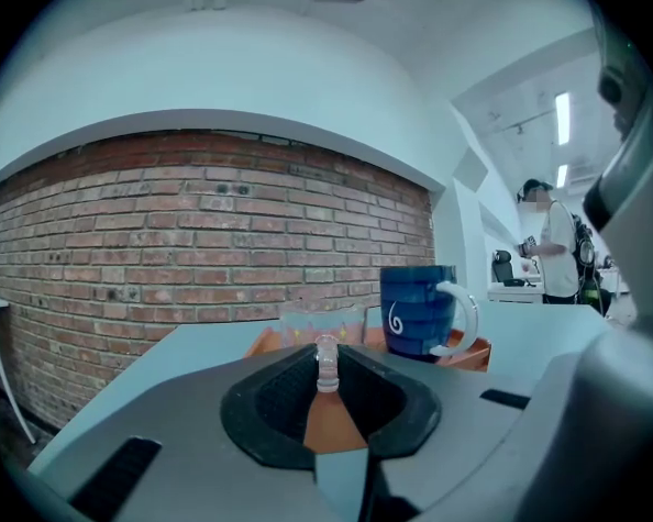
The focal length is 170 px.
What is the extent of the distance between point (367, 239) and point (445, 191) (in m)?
0.650

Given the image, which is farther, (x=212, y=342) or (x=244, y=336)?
(x=244, y=336)

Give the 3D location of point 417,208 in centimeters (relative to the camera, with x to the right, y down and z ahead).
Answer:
(52.8, -31.1, 88.5)

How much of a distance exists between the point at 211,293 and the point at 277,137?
2.056ft

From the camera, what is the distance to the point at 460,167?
765mm

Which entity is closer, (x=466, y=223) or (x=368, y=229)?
(x=368, y=229)

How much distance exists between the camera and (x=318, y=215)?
615mm

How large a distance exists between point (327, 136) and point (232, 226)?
18.47 inches

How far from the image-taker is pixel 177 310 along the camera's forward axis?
39.0 cm

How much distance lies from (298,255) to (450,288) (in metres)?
0.502

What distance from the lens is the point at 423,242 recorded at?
88.2 centimetres

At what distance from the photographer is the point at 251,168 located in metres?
0.521

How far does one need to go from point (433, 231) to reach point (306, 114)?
36.50 inches

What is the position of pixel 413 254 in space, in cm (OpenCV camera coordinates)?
(46.6, -3.7, 83.2)

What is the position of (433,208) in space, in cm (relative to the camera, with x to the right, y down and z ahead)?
(67.5, -33.7, 92.8)

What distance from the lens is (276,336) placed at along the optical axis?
19.6 centimetres

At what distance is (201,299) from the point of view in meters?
0.427

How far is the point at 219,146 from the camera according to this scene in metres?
0.473

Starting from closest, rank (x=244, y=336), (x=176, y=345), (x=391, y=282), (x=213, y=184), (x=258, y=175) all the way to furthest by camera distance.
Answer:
(x=391, y=282) → (x=176, y=345) → (x=244, y=336) → (x=213, y=184) → (x=258, y=175)

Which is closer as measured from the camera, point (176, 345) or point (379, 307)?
point (176, 345)

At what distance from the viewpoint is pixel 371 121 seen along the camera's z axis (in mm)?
613

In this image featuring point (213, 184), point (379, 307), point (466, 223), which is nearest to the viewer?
point (213, 184)

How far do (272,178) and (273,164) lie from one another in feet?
0.207
